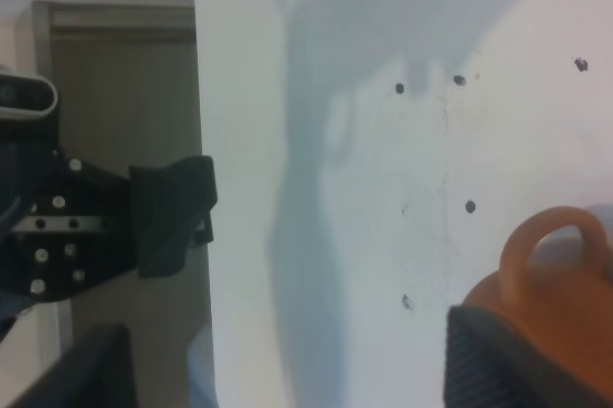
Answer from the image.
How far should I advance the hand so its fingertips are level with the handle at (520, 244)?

approx. 14.9 cm

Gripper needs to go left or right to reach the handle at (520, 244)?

right

